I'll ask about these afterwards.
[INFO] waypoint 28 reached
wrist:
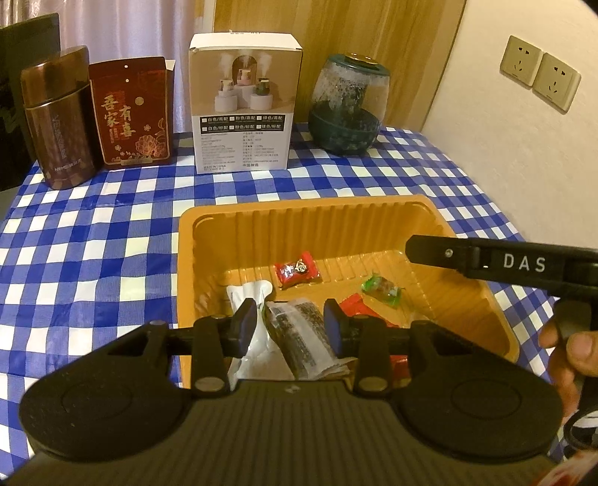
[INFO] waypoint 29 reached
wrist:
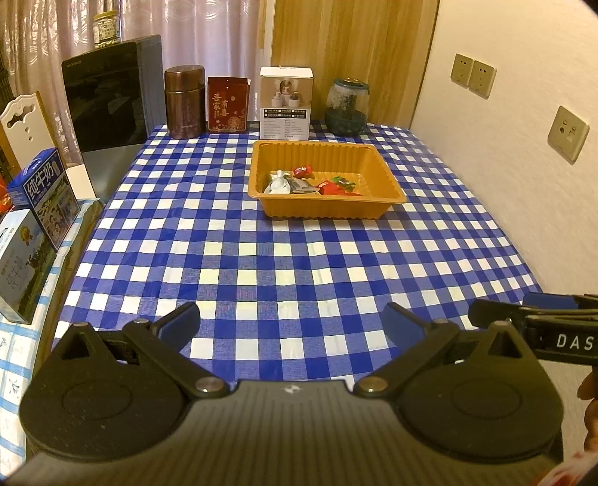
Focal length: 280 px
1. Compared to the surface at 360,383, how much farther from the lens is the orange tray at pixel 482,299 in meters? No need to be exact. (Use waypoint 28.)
0.16 metres
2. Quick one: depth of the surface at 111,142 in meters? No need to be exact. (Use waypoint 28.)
0.32 metres
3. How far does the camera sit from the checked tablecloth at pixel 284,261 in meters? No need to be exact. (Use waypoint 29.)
0.42 metres
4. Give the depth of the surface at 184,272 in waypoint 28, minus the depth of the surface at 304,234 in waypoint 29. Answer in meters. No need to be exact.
-0.27 metres
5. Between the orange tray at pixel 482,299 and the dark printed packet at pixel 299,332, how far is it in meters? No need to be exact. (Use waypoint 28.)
0.18 metres
